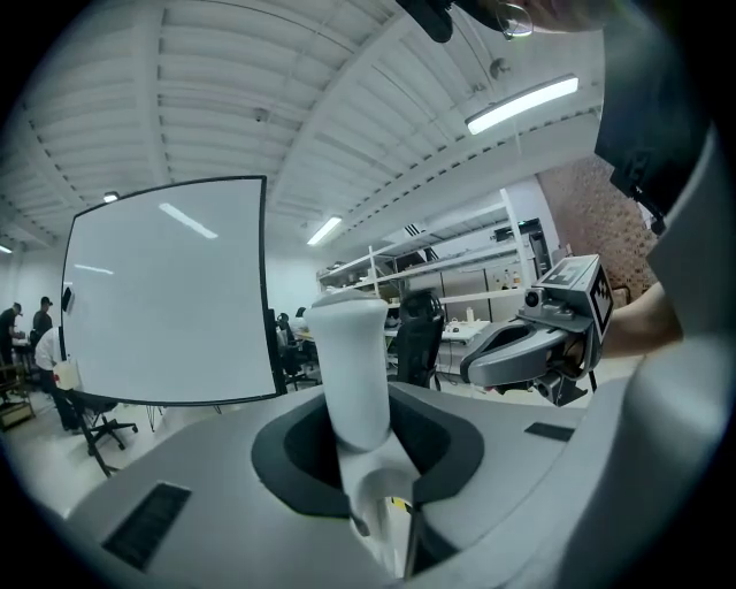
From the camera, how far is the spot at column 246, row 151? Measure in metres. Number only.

1.43

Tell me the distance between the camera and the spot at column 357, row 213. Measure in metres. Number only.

3.18

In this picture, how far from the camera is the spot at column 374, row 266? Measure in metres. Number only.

2.70

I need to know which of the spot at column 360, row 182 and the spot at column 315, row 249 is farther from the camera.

spot at column 315, row 249

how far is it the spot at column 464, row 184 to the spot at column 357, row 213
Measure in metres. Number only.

1.91

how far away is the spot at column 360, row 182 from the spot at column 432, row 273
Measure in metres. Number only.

1.80

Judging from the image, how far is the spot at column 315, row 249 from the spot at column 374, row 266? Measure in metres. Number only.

2.13

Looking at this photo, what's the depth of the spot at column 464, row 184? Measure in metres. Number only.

2.10

